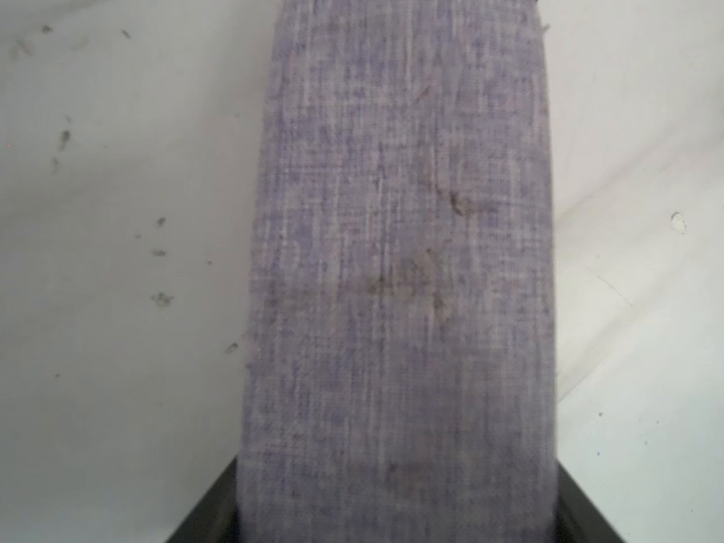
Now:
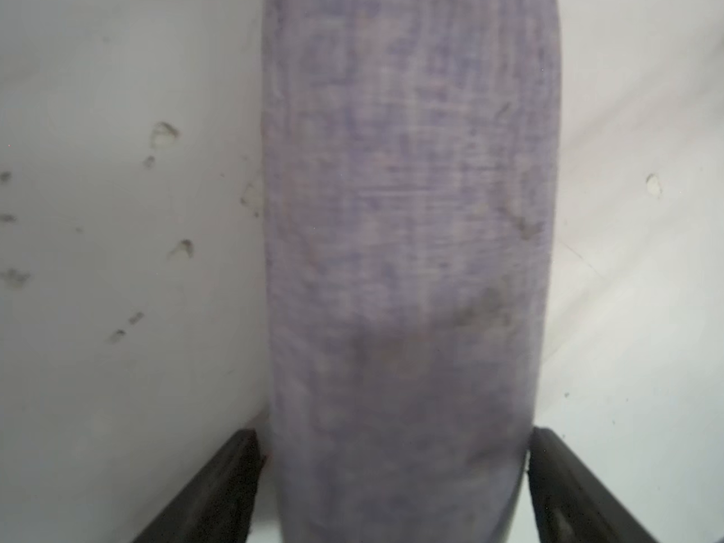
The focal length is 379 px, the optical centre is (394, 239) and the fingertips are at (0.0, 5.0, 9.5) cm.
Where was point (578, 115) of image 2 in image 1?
[607, 161]
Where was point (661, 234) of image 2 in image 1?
[687, 266]
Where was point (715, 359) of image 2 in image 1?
out of view
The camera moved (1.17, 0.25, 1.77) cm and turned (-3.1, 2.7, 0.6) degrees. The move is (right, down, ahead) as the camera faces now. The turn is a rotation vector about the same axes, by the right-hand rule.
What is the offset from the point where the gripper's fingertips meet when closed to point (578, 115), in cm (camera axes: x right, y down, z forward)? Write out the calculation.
Match in image 1: (607, 161)
Lens distortion: small
Corrected for the turn = (607, 161) rotated by (3.1, -2.7, -0.6) degrees = (586, 139)
Parallax in y = 139 - 115 = 24 px
Pixels from centre = 139 - 239 = -100 px
Depth = (focal length · move down - pixels from centre · move ahead) / parallax = (379 · 0.25 - (-100) · 1.77) / 24 = (94.75 - (-177)) / 24 = 271.75 / 24 = 11.3 cm
Right of the camera ≈ 5.5 cm
Down from the camera ≈ -3.5 cm
From the fingertips = (right, down, depth) - fingertips = (5.5, -3.5, 11.3) - (0.0, 5.0, 9.5) = (5.5, -8.5, 1.8) cm
Between the fingers? no
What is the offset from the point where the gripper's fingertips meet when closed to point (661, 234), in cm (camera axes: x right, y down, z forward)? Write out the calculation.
Match in image 1: (687, 266)
Lens distortion: small
Corrected for the turn = (687, 266) rotated by (3.1, -2.7, -0.6) degrees = (659, 242)
Parallax in y = 242 - 234 = 8 px, too small to triangulate
Depth ≈ 14.3 cm
Right of the camera = (x - centre x) · depth / focal length = (661 - 394) · 14.3 / 379 = 10.1 cm
Down from the camera = (y - centre y) · depth / focal length = (234 - 239) · 14.3 / 379 = -0.2 cm
From the fingertips = (right, down, depth) - fingertips = (10.1, -0.2, 14.3) - (0.0, 5.0, 9.5) = (10.1, -5.2, 4.8) cm
Between the fingers? no
